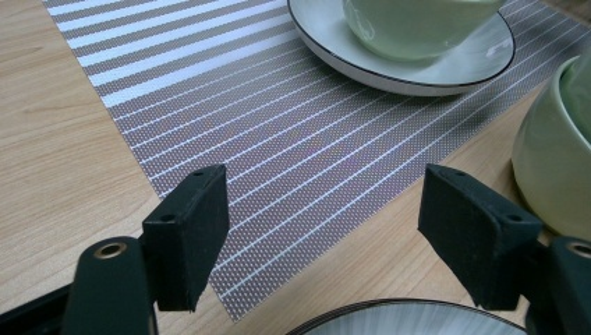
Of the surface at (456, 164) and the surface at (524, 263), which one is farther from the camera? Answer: surface at (456, 164)
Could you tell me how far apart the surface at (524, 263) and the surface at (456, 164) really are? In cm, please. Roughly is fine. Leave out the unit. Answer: 15
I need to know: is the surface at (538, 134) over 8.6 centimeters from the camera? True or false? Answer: true
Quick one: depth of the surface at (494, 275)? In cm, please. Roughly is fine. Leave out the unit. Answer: 7
